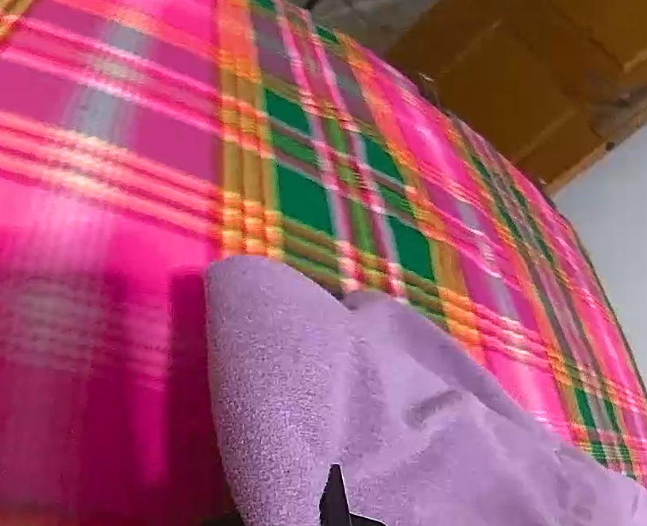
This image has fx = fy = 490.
Is the wooden door located at (641, 3) at less than 2000mm from the camera? Yes or no?
Answer:
Yes
I'm trying to tell which is farther from the camera, the spot at (234, 287) or the spot at (227, 104).
Answer:
The spot at (227, 104)
For this image, is the lilac fleece garment located at (458, 440) less than 110mm away from the camera? Yes or no?
Answer:
No
closest to cam between the spot at (354, 15) and the spot at (620, 187)?
Answer:
The spot at (620, 187)
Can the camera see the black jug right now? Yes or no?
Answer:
No
